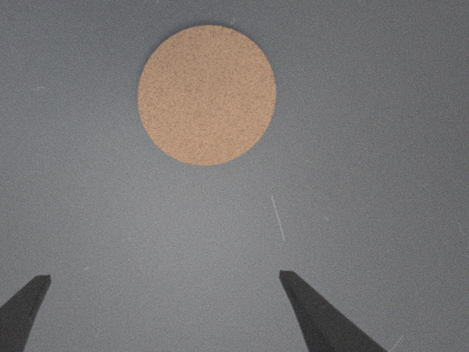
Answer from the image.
**Question:** Check the distance from my fingertips to pixel (155, 301).
**Answer:** Approximately 16.3 cm.

**Question:** Check the distance from my fingertips to the coaster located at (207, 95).
**Answer:** Approximately 12.6 cm.

**Question:** Check the distance from my fingertips to pixel (85, 338).
**Answer:** Approximately 20.4 cm.

